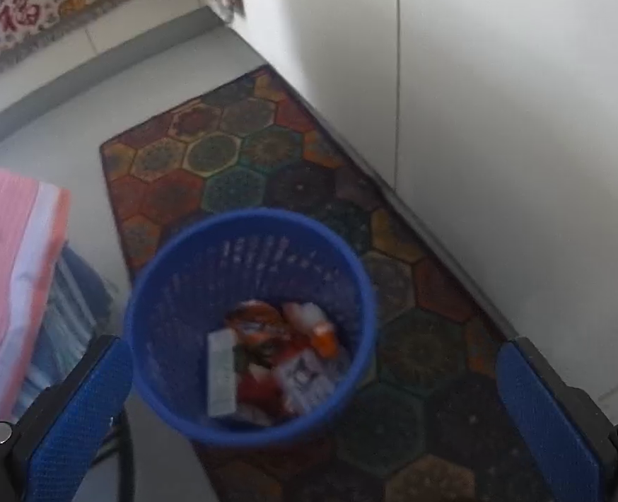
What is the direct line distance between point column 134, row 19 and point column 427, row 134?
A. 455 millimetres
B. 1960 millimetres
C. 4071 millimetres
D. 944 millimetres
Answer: D. 944 millimetres
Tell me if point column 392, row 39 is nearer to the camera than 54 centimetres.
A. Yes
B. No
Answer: A. Yes
